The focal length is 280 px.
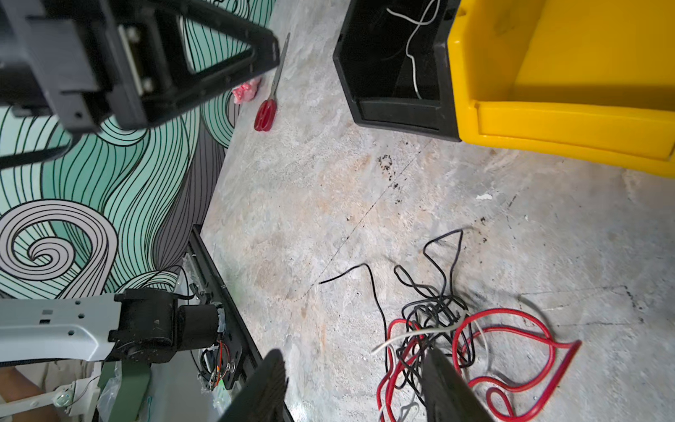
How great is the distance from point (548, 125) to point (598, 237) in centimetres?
6.8

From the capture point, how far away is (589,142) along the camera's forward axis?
0.14 m

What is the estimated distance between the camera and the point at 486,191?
0.679 feet

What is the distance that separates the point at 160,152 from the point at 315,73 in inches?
16.38

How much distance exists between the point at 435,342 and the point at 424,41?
10.22 inches

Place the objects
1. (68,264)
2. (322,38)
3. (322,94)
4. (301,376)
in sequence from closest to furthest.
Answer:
(301,376) → (322,94) → (322,38) → (68,264)

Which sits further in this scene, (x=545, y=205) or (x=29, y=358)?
(x=29, y=358)

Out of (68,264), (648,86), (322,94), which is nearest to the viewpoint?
(648,86)

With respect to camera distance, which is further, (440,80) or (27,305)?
(27,305)

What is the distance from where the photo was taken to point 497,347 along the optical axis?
0.609 ft

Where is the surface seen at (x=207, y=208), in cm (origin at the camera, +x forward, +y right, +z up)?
(73.0, -32.4, 0.7)

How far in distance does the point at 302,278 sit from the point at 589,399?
0.28 m

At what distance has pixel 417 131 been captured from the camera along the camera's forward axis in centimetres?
22.6

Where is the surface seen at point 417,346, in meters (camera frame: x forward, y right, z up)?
(0.227, 0.065, -0.101)

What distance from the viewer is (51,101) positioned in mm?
129

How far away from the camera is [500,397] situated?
180 millimetres

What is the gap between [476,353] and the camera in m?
0.20

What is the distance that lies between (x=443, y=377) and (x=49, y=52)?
186mm

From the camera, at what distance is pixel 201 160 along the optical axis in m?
0.68

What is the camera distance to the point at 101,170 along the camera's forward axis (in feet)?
1.94

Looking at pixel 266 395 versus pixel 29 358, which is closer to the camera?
pixel 266 395

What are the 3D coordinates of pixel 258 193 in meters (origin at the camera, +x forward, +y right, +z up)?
(0.493, -0.132, 0.028)

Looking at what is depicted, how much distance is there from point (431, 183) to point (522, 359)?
0.13m
